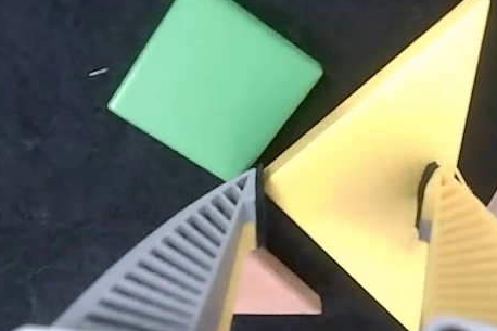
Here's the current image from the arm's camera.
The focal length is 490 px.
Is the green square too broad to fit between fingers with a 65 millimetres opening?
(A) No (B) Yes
A
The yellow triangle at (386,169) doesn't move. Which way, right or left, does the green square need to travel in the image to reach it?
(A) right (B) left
A
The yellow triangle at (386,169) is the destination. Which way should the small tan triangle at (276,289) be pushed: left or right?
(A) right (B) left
A
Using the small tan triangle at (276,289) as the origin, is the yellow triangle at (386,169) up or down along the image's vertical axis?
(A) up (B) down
A
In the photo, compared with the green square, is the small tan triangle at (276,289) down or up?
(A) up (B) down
B
